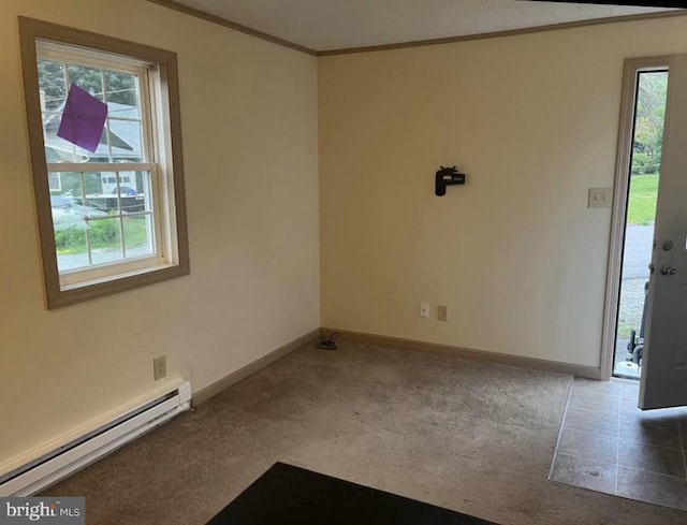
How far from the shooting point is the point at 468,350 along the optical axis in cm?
404

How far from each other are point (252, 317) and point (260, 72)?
1719mm

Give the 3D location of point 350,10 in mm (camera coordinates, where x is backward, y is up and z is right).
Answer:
(-3033, 1474, 41)

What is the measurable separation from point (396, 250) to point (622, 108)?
6.02ft

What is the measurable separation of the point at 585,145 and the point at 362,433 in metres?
2.37

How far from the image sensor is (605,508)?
7.39 feet

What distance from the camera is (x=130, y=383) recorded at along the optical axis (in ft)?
9.22

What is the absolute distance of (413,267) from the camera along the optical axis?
4145 millimetres

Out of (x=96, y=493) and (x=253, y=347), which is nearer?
(x=96, y=493)

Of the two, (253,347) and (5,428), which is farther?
(253,347)

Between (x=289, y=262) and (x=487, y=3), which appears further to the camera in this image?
(x=289, y=262)

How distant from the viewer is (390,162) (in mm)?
4102

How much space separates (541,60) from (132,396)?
131 inches

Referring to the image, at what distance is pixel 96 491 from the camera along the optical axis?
93.4 inches

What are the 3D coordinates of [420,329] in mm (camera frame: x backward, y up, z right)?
(-4203, -539, 622)

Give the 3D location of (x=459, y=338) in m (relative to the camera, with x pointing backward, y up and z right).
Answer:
(-4.07, -0.60, 0.91)

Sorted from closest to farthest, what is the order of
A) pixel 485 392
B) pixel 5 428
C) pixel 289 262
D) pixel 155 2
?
pixel 5 428, pixel 155 2, pixel 485 392, pixel 289 262

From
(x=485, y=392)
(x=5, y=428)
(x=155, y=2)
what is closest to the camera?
(x=5, y=428)

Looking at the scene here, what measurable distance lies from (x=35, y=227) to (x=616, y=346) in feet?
12.9

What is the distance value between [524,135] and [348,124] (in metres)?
1.38

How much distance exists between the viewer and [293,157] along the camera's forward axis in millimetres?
4055

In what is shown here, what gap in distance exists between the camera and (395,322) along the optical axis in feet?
14.1

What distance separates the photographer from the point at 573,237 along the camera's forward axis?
359 cm
